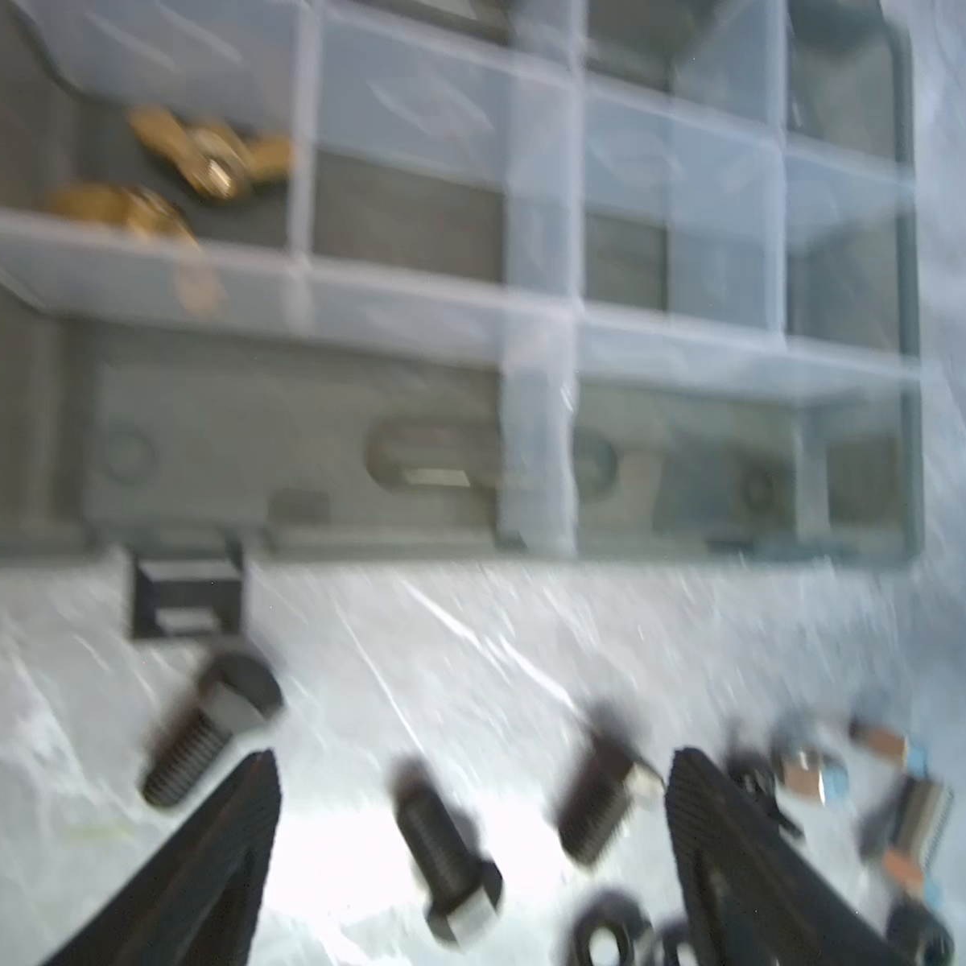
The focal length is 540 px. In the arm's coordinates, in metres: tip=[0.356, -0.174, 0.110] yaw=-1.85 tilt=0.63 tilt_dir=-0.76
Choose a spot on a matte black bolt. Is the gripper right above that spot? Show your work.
Matte black bolt: at (240, 706)
Going straight down, the gripper lands at: (381, 657)
Error right in the picture ≈ -0.043 m
Error up in the picture ≈ -0.004 m
Picture right, in the arm's axes = (cos(yaw), sin(yaw)) = (cos(-1.85), sin(-1.85)) = (-0.276, -0.961)
Picture up, in the arm's axes = (-sin(yaw), cos(yaw)) = (0.961, -0.276)
Move = error right × picture right + error up × picture up = -0.043 × (-0.276, -0.961) + (-0.004) × (0.961, -0.276) = (0.008, 0.042) m
New position = tip + move = (0.356, -0.174) + (0.008, 0.042) = (0.364, -0.132) m
Distance to move = √(0.008² + 0.042²) = 0.043 m
Lined up (within 0.02 m)? 0.043 ≥ 0.02, so no
